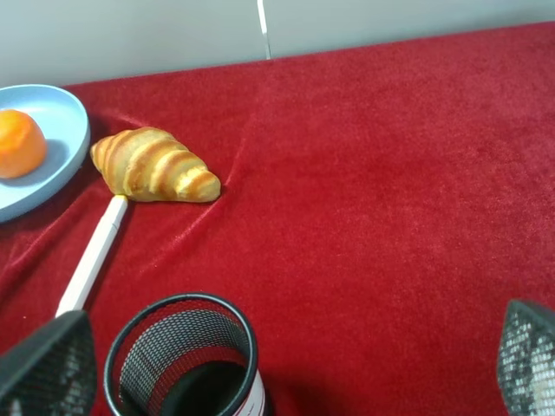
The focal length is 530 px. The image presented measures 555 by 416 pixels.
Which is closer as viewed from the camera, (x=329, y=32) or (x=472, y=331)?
(x=472, y=331)

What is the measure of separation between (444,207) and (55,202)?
0.371 metres

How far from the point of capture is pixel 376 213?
48.1 cm

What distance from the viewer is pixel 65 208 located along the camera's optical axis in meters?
0.517

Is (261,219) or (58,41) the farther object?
(58,41)

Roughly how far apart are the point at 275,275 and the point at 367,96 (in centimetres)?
26.5

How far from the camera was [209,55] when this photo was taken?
2.249 ft

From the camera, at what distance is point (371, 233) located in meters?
0.465

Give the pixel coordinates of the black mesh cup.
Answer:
(187, 359)

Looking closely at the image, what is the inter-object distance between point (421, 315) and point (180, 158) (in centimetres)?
25.7

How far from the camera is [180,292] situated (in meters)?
0.439

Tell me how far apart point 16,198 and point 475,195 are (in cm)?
43.9

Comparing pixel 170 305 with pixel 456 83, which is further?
pixel 456 83

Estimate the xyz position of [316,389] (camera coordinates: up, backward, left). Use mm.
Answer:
(-127, -373, -26)

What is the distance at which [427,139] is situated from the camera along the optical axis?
546 millimetres

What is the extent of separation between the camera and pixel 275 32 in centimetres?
67.0

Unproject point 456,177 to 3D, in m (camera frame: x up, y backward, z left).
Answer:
(0.030, -0.506, -0.169)

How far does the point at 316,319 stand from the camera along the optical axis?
41.1cm
